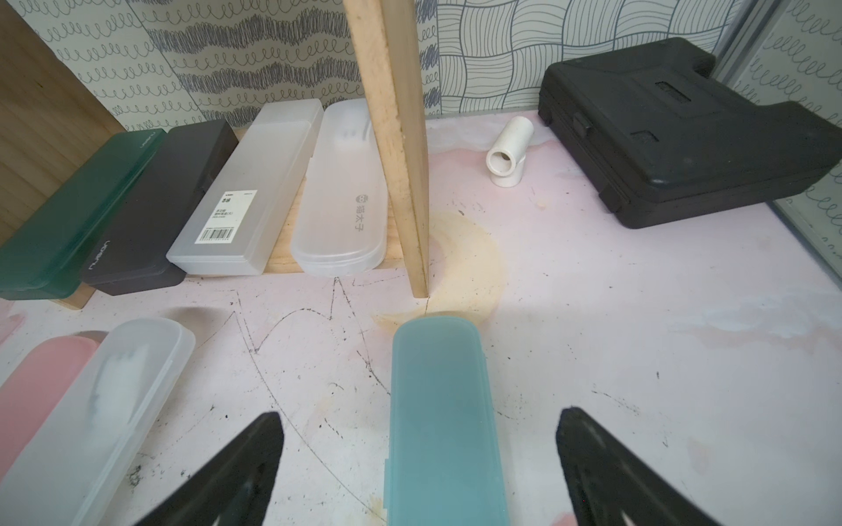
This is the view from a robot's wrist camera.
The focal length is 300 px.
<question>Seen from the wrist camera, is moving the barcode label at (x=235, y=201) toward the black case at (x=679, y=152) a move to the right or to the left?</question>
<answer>right</answer>
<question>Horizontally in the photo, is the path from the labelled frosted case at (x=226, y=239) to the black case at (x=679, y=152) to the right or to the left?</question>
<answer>right</answer>
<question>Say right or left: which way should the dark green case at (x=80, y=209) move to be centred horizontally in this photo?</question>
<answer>right</answer>
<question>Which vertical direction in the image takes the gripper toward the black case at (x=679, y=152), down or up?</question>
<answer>up</answer>
